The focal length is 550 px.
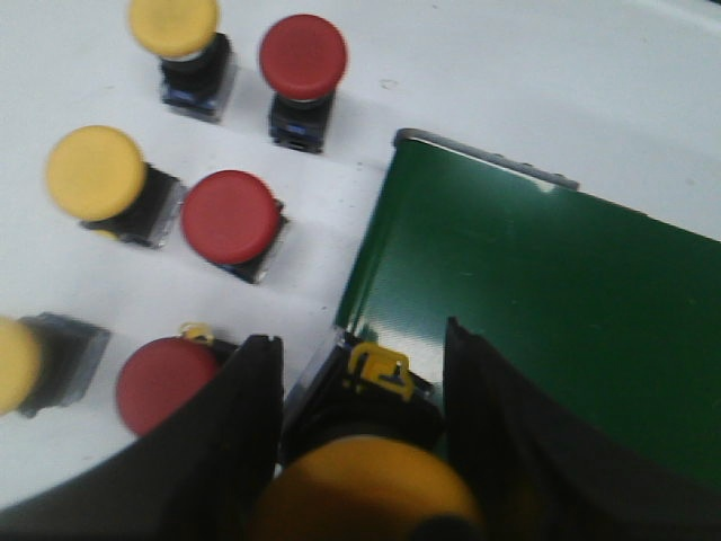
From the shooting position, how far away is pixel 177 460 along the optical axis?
7.2 centimetres

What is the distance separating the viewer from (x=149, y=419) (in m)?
0.207

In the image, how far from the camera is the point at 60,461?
0.887 ft

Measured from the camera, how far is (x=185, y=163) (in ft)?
0.982

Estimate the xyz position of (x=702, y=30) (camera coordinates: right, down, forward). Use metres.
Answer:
(0.206, -0.129, 0.336)

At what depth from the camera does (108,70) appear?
30.5 centimetres

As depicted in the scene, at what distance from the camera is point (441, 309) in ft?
0.741

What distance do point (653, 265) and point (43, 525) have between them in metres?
0.237

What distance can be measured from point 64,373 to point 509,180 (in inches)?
8.28

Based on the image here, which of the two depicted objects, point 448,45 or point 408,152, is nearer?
point 408,152

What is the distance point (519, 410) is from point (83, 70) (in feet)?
0.999

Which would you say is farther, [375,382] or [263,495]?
[375,382]

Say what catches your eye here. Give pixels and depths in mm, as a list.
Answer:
- yellow button [365, 496]: 91 mm

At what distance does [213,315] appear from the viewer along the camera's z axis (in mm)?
287

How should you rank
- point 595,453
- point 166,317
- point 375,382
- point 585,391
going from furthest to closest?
1. point 166,317
2. point 585,391
3. point 375,382
4. point 595,453

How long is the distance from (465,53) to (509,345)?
0.180 metres

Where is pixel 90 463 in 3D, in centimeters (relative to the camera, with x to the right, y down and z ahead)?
(-13.2, 10.6, 27.1)

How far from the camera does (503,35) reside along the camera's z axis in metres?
0.325
